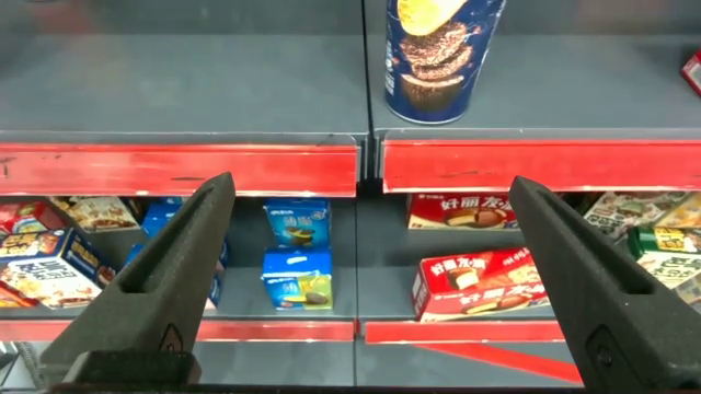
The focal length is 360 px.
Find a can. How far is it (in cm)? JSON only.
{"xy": [439, 29], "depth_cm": 20.6}
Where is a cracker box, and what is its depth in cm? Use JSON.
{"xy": [473, 284], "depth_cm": 49.4}
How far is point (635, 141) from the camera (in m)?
0.252
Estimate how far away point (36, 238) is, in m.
0.501
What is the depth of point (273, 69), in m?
0.309
